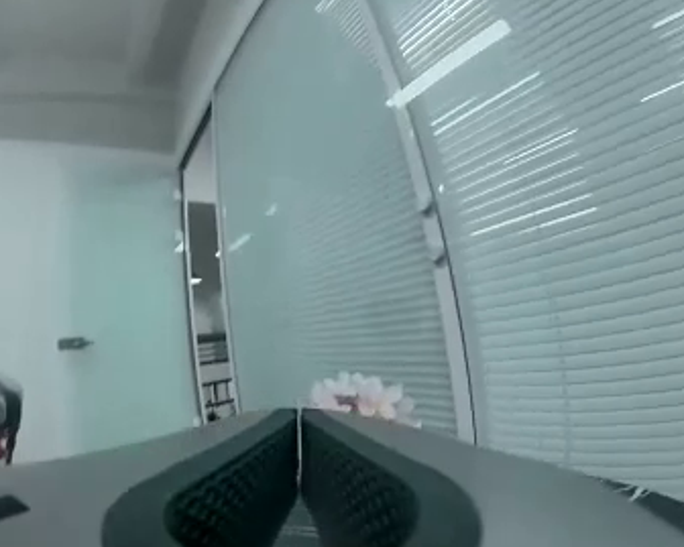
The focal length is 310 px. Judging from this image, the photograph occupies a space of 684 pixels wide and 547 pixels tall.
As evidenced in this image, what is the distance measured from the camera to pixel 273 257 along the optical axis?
104.1 centimetres

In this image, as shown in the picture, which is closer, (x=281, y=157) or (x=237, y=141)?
(x=281, y=157)

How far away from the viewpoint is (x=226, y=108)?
4.467ft

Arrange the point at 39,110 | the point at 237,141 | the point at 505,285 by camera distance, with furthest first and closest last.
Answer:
the point at 39,110 → the point at 237,141 → the point at 505,285

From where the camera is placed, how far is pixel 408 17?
0.58 meters

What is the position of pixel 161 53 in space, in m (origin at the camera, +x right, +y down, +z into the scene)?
(-1.521, -1.936, 2.032)

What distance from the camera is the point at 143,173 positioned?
201.9 cm

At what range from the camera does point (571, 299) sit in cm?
41.8

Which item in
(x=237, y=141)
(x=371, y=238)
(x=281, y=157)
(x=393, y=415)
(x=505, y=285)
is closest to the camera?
(x=393, y=415)

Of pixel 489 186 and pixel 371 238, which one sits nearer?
pixel 489 186

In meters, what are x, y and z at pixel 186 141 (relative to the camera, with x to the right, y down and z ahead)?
(-1.121, -0.975, 1.950)

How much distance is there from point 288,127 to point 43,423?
221.4 centimetres

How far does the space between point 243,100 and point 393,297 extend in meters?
1.14

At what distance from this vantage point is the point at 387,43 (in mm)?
622

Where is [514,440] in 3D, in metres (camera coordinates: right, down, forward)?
(0.307, 0.291, 0.481)

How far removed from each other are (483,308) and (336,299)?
387 mm

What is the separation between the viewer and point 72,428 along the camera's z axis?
138.2 cm

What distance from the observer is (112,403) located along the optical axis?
1.58 metres

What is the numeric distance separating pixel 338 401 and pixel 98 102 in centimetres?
295.0

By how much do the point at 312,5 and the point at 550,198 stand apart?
973 millimetres

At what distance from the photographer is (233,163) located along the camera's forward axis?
51.10 inches

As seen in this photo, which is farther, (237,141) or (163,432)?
(163,432)

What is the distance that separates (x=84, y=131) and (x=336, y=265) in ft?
8.08
